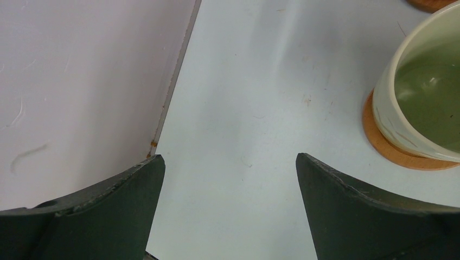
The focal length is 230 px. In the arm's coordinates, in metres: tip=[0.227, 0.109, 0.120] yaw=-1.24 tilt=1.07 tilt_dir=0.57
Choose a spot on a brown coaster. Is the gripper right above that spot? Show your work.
Brown coaster: at (398, 156)
Where the gripper would land: (272, 162)
Gap right in the image ≈ 0.112 m
Gap up in the image ≈ 0.004 m
Image right, in the arm's axes = (cos(yaw), sin(yaw)) = (cos(-1.24), sin(-1.24)) = (0.325, -0.946)
Image up, in the arm's axes = (-sin(yaw), cos(yaw)) = (0.946, 0.325)
Move = gap right × image right + gap up × image up = 0.112 × (0.325, -0.946) + 0.004 × (0.946, 0.325) = (0.040, -0.105) m
New position = tip + move = (0.227, 0.109) + (0.040, -0.105) = (0.267, 0.004) m
Distance to move = √(0.040² + (-0.105)²) = 0.112 m
Lined up (within 0.02 m)? 0.112 ≥ 0.02, so no
